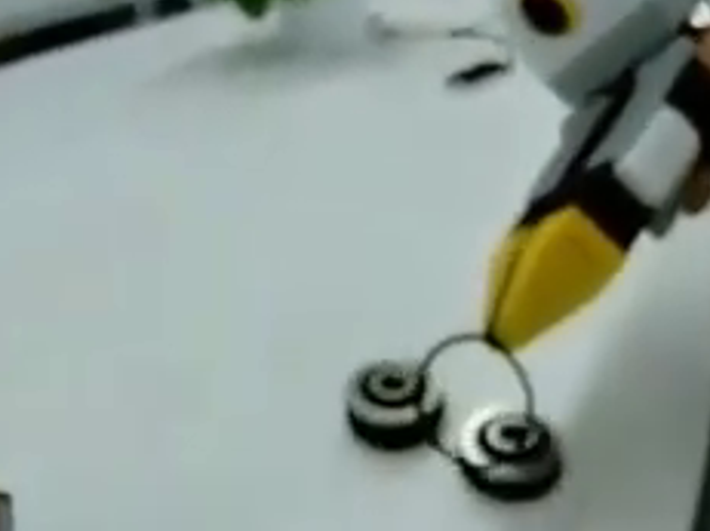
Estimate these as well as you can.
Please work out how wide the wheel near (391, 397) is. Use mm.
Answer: 39 millimetres
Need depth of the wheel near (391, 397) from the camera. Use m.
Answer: 0.270 metres
